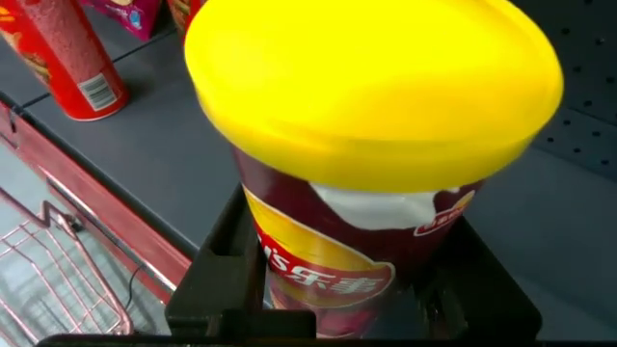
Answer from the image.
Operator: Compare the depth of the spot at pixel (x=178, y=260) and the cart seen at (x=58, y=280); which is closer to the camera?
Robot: spot at pixel (x=178, y=260)
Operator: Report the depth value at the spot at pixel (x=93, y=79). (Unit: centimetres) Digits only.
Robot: 30.0
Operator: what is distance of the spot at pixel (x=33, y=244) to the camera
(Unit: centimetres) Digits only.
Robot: 120.0
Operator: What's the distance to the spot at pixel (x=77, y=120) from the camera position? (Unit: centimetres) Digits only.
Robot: 32.8
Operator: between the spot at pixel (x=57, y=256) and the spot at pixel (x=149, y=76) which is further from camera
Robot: spot at pixel (x=57, y=256)
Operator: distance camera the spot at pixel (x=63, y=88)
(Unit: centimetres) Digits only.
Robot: 29.3
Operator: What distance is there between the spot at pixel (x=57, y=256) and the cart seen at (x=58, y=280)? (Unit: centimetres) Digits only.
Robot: 9.1
